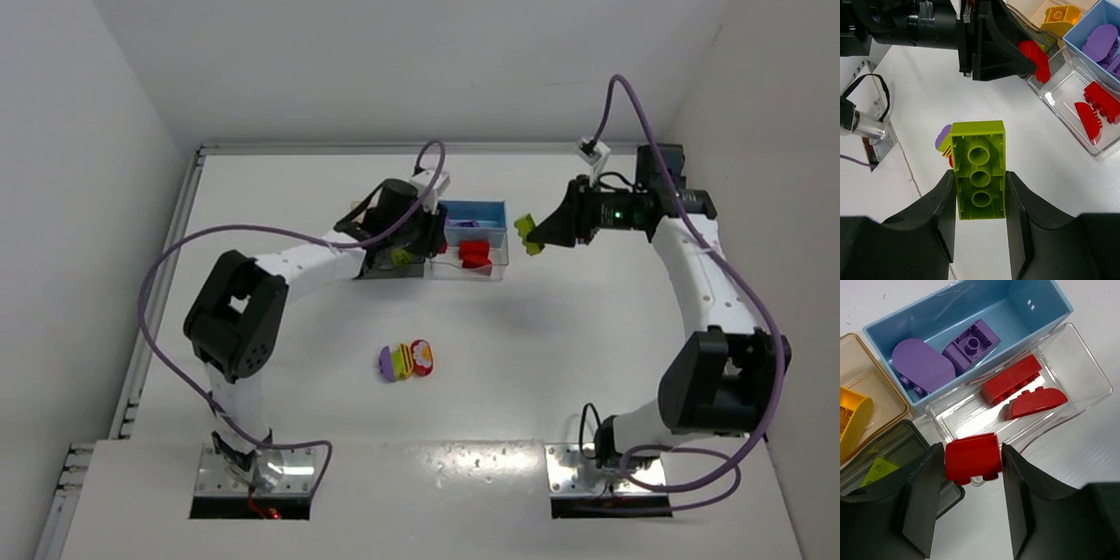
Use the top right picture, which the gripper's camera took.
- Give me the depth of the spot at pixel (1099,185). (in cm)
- 32.9 centimeters
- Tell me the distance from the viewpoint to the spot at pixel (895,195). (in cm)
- 57.6 centimeters
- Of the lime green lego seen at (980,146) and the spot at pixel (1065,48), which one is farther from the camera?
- the spot at pixel (1065,48)
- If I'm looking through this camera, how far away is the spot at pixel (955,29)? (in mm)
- 257 millimeters
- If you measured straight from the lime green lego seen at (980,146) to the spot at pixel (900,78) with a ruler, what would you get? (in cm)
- 64.5 centimeters
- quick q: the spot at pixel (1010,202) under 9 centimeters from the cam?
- no
